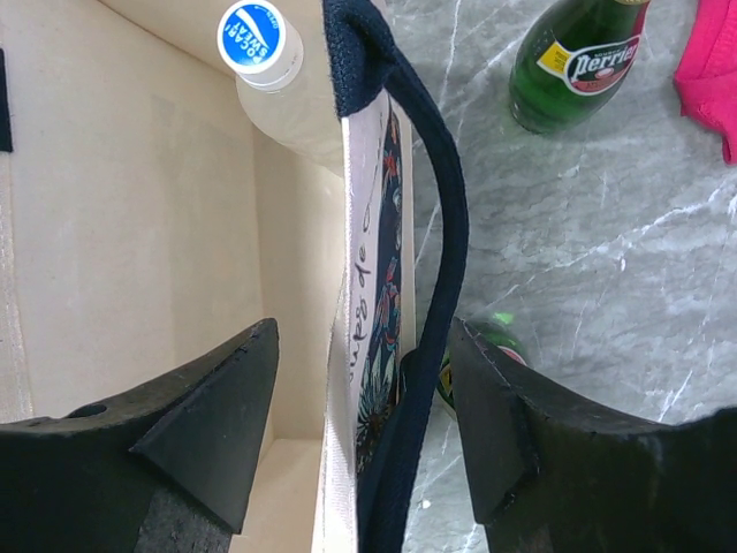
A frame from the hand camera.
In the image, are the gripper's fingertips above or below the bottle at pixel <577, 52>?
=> below
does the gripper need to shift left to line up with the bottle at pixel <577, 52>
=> no
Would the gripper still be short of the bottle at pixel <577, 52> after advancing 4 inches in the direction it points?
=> yes
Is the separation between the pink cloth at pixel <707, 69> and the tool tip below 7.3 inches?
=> no
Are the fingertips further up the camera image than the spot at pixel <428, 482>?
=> yes
